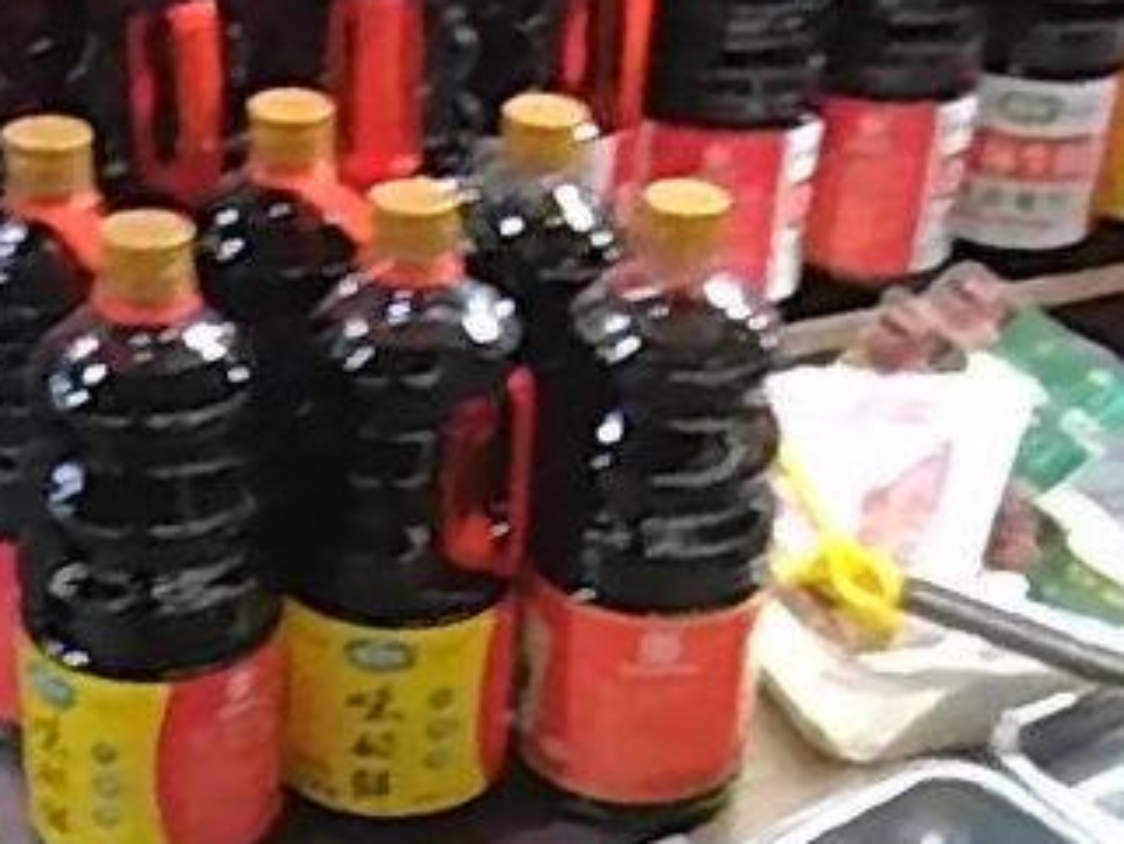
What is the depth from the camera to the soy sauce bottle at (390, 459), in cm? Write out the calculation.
Opposite edges: (420, 176), (394, 823)
Physical span parallel to the image plane ≈ 28.2 cm
Span in the image = √((420 − 394)² + (823 − 176)²) = 648 px
Focal length ≈ 2050 px
Distance = focal length × physical span ÷ span in the image = 2050 × 28.2 ÷ 648 = 89.2 cm
